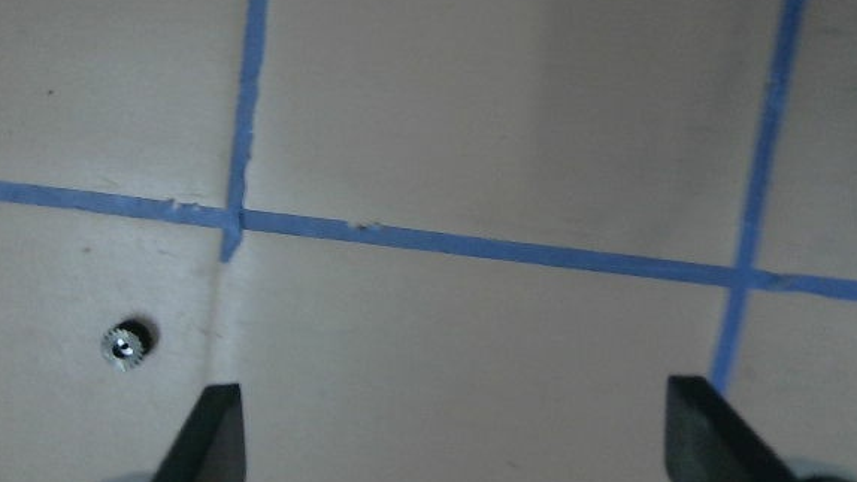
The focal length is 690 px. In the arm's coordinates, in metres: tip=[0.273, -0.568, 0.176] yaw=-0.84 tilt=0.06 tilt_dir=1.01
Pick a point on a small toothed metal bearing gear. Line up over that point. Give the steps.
Small toothed metal bearing gear: pixel (129, 342)
Where the gripper would land: (431, 245)
Offset right in the picture ≈ -0.150 m
Offset up in the picture ≈ -0.046 m
Picture right, in the arm's axes = (cos(yaw), sin(yaw)) = (cos(-0.84), sin(-0.84)) = (0.667, -0.745)
Picture up, in the arm's axes = (-sin(yaw), cos(yaw)) = (0.745, 0.667)
Move = offset right × picture right + offset up × picture up = -0.150 × (0.667, -0.745) + (-0.046) × (0.745, 0.667) = (-0.134, 0.081) m
New position = tip + move = (0.273, -0.568) + (-0.134, 0.081) = (0.139, -0.487) m
Distance to move = √((-0.134)² + 0.081²) = 0.157 m
Lined up to begin with (within 0.02 m)? 0.157 ≥ 0.02, so no
